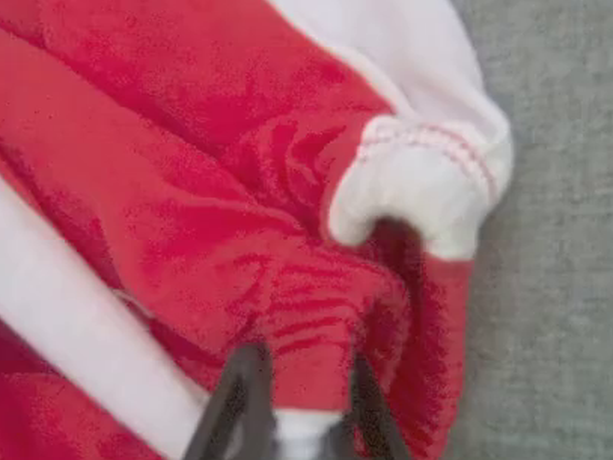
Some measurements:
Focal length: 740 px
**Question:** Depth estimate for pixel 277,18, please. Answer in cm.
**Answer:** 12.1 centimeters

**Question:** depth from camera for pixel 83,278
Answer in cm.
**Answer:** 12.1 centimeters

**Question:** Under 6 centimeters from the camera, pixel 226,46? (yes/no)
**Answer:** no

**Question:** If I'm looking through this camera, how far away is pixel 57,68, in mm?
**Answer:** 142 millimeters

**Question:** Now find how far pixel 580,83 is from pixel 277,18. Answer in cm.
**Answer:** 4.7 centimeters

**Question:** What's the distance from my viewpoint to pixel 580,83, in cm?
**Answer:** 10.1 centimeters

